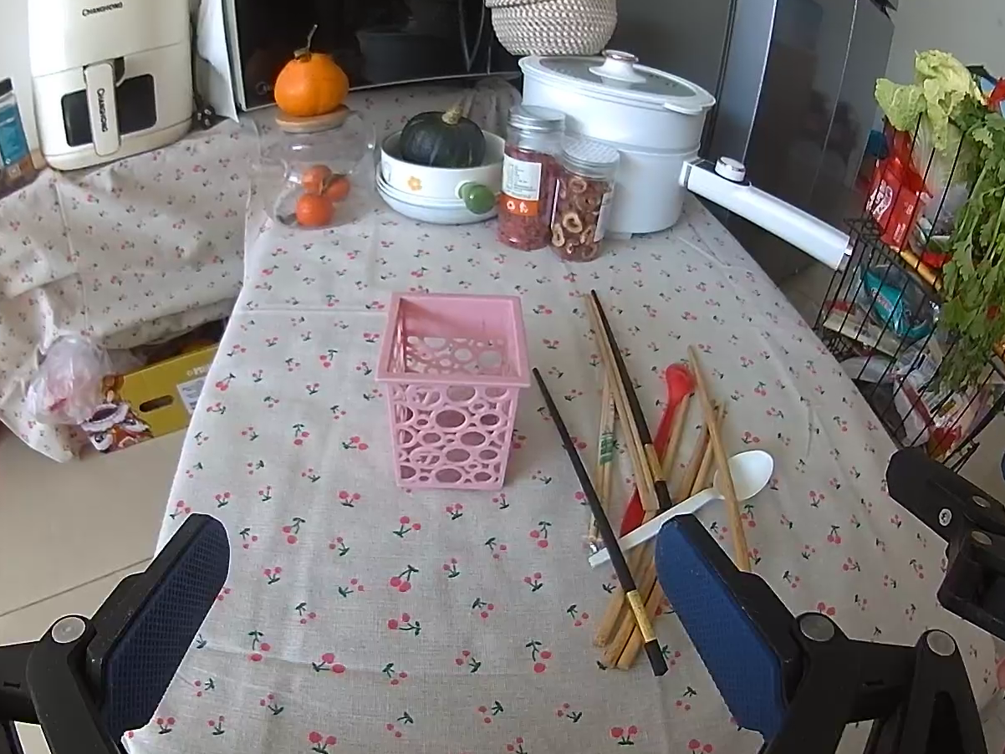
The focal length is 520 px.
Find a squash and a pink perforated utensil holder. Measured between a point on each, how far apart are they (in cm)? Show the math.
Squash: pixel (309, 84), depth ≈ 46.9 cm
Pink perforated utensil holder: pixel (453, 420), depth ≈ 28.3 cm
Difference in the image plane ≈ 36.0 cm
Depth difference = 46.9 − 28.3 = 18.6 cm
Distance = √(difference in the image plane² + depth difference²) = √(36.0² + 18.6²) = 40.5 cm
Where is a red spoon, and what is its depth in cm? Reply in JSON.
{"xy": [681, 383], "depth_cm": 39.5}
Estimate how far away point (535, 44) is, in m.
0.544
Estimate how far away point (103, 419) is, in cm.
65.6
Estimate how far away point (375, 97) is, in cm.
67.9
